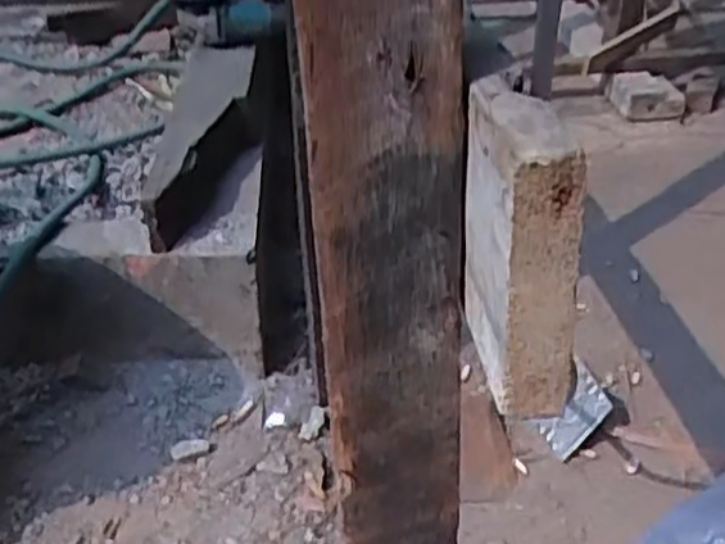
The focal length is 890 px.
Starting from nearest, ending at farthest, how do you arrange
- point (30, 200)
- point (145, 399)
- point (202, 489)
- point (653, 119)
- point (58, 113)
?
1. point (202, 489)
2. point (145, 399)
3. point (30, 200)
4. point (58, 113)
5. point (653, 119)

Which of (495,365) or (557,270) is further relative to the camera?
(495,365)

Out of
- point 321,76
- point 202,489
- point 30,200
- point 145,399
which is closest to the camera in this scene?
point 321,76

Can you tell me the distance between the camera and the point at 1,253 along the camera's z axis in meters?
1.03

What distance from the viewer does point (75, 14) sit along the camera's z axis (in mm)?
1688

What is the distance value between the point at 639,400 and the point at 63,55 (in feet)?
3.98

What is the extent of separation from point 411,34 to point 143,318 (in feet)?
2.66

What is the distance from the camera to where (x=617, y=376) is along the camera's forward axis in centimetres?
112.4

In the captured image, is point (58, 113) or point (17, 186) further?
point (58, 113)

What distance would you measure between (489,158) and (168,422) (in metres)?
0.81

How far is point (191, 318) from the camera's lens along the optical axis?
105.8cm

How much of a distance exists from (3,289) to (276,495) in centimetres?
39.4

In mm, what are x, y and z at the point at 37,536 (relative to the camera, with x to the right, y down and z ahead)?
(-328, 268, 896)

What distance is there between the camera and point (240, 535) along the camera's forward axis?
898 millimetres

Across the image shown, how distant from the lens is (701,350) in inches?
45.14

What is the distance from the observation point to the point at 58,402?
1.04 metres

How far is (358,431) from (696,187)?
4.179 feet

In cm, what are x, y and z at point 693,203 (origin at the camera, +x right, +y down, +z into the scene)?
(54.7, -11.3, 146.2)

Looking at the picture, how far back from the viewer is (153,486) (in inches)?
37.39

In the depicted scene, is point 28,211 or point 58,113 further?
point 58,113

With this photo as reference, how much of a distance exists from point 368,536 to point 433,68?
9.02 inches

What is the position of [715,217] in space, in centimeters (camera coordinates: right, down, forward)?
(57.1, -8.8, 143.3)

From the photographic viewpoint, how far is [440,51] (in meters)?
0.30
